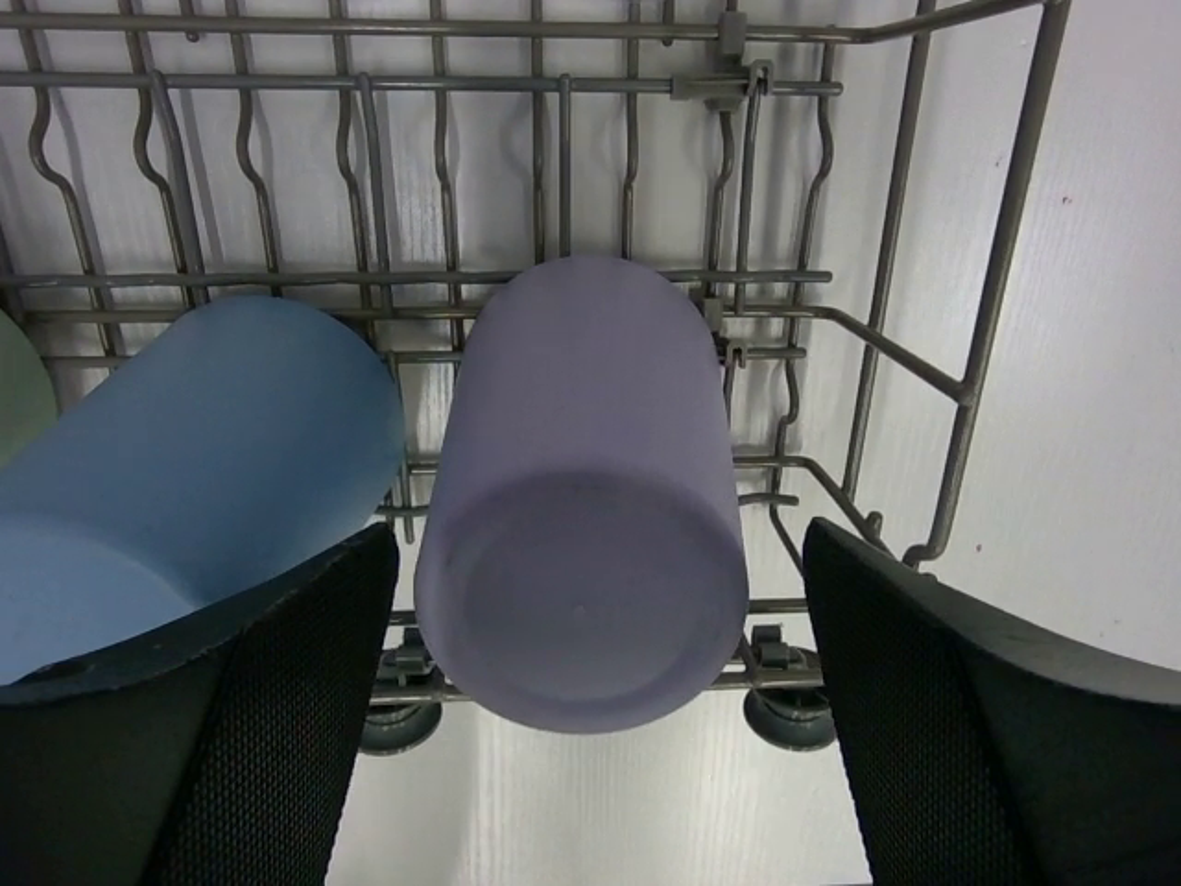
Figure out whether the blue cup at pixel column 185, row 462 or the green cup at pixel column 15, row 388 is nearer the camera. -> blue cup
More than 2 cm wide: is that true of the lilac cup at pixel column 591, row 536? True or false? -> True.
